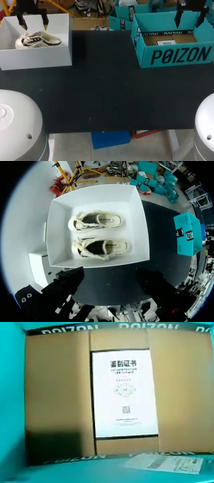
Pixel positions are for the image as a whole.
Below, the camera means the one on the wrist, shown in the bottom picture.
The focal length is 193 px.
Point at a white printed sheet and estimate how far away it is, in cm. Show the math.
Pixel: (125, 393)
Edges: (121, 349), (126, 437)
Size in the image = √((126 − 121)² + (437 − 349)²) = 88 px
Real size ≈ 16.7 cm
Distance = focal length × real size / size in the image = 193 × 16.7 / 88 = 36.6 cm
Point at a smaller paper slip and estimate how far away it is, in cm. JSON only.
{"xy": [165, 461], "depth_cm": 27.4}
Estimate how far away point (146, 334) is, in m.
0.343
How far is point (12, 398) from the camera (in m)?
0.297
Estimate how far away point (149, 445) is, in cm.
35.0
